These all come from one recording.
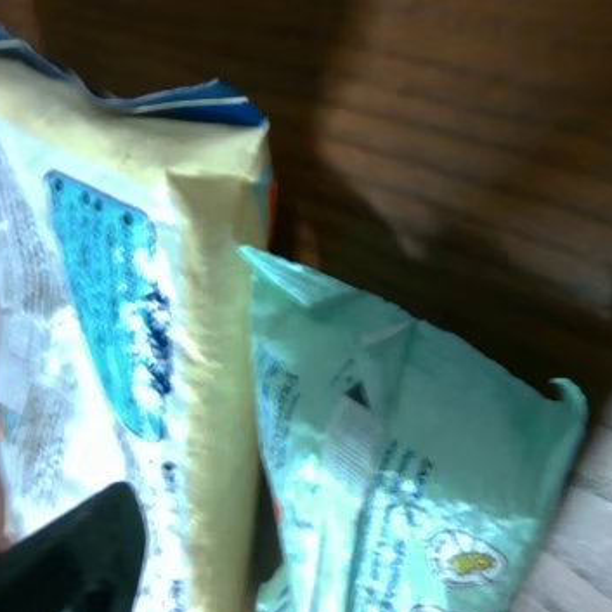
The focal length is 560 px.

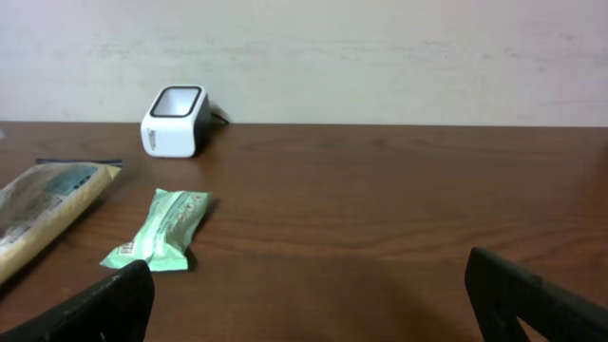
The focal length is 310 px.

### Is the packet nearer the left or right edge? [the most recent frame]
Left

